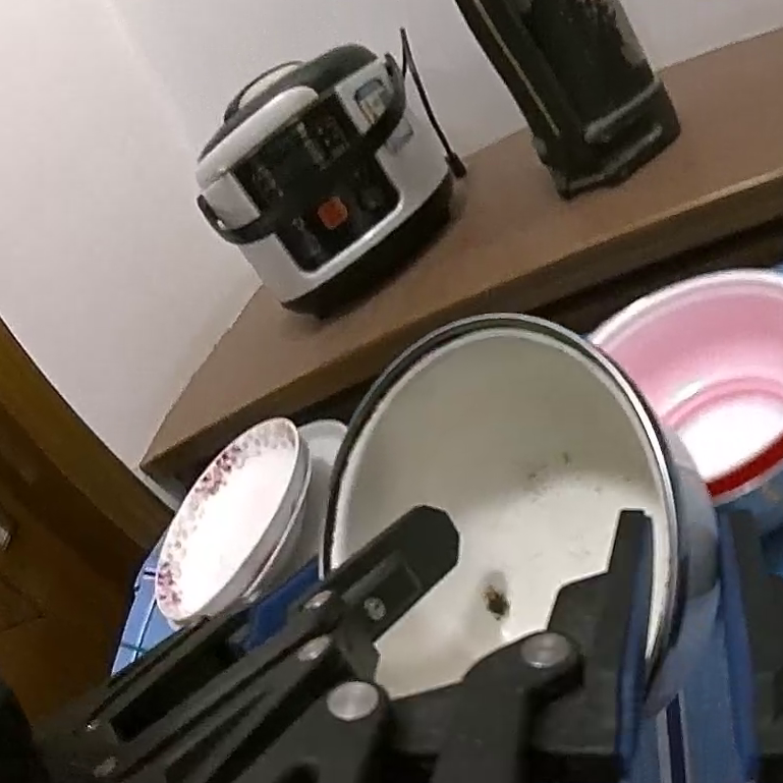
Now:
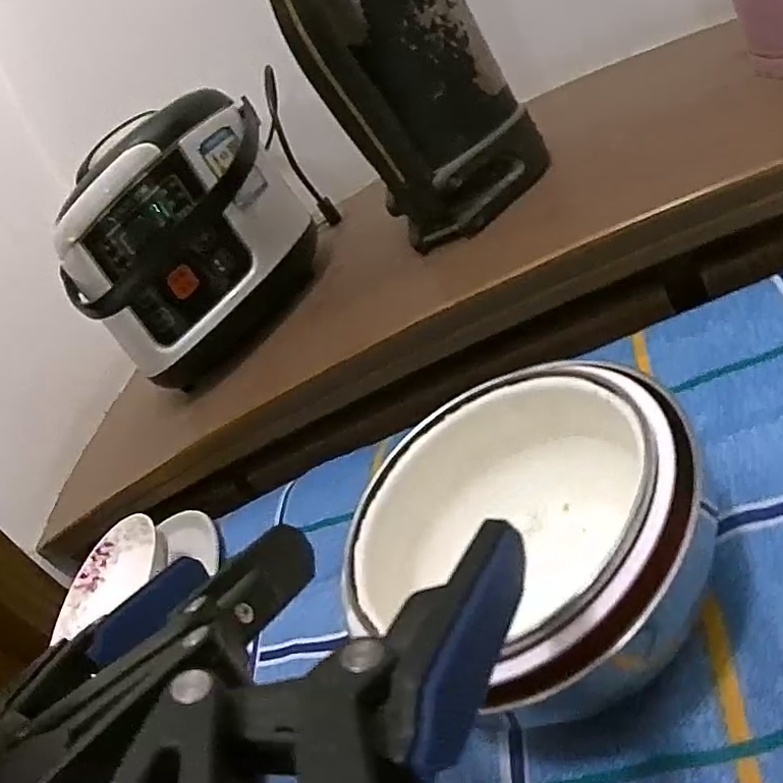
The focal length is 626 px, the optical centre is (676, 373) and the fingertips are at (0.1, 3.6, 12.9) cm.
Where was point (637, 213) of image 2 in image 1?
[769, 171]
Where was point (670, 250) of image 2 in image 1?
out of view
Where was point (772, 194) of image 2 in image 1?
out of view
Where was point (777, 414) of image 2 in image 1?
out of view
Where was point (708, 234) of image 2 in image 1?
out of view
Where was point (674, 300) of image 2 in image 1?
out of view
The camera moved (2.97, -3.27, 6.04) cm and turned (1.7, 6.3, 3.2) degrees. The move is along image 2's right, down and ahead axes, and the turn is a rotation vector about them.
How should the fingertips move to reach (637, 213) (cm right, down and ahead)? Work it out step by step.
Same point in image 1: (769, 171)
Lens distortion: too large to triangulate
Estimated depth ≈ 31.3 cm
Right of the camera ≈ -2.0 cm
Down from the camera ≈ -8.2 cm
Offset = (right, down, depth) − fingertips = (-2.0, -8.2, 31.3) − (0.1, 3.6, 12.9) = (-2.1, -11.8, 18.4) cm
Between the fingers? no
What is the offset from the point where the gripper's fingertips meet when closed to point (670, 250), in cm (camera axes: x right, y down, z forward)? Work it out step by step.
Same point in image 1: out of view, so can't triangulate
Estimated depth ≈ 31.9 cm
Right of the camera = (x − centre x) × depth / focal length = (670 − 676) × 31.9 / 626 = -0.3 cm
Down from the camera = (y − centre y) × depth / focal length = (250 − 373) × 31.9 / 626 = -6.3 cm
Offset = (right, down, depth) − fingertips = (-0.3, -6.3, 31.9) − (0.1, 3.6, 12.9) = (-0.4, -9.9, 19.0) cm
Between the fingers? no
